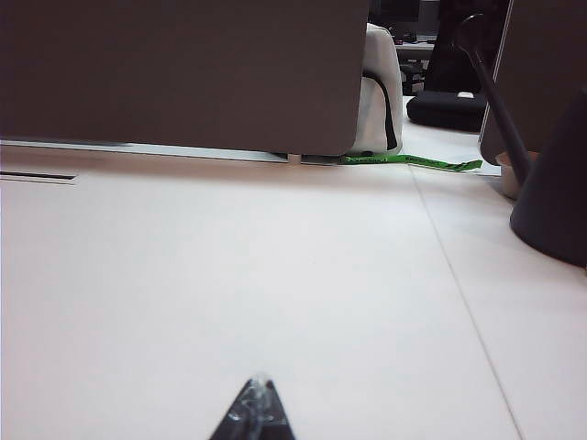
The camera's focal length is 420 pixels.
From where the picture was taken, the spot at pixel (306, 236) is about 49 cm away.
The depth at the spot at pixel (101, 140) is 73 cm.
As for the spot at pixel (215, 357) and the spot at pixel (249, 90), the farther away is the spot at pixel (249, 90).
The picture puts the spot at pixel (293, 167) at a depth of 71 cm.
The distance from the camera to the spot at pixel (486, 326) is 36 cm.
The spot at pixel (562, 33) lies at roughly 59 cm from the camera.
